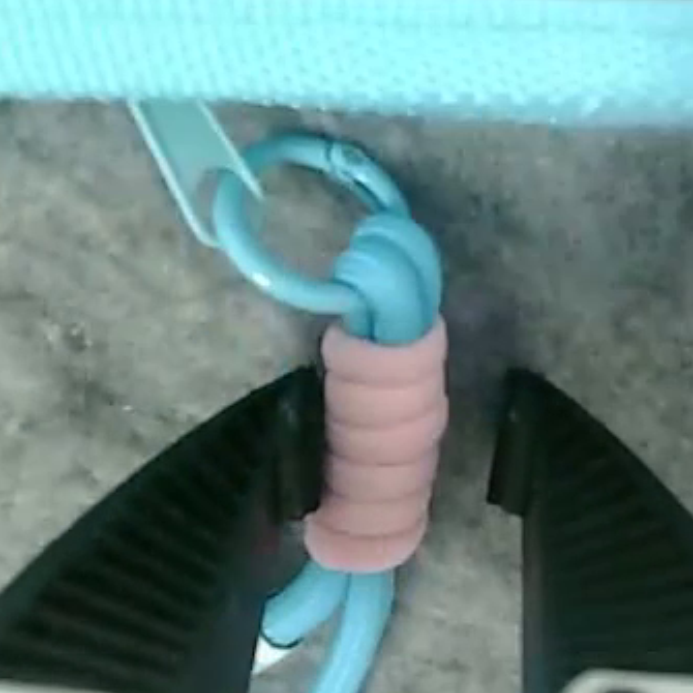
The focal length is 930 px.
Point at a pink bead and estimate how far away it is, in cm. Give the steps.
Position in the image: (379, 454)
Opposite edges: (326, 439), (439, 449)
Size in the image = √((439 - 326)² + (449 - 439)²) = 113 px
Actual size ≈ 1.4 cm
Depth = focal length · actual size / size in the image = 930 · 1.4 / 113 = 11.5 cm
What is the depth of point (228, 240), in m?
0.111
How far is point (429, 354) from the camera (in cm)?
10.7
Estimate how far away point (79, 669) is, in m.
0.081
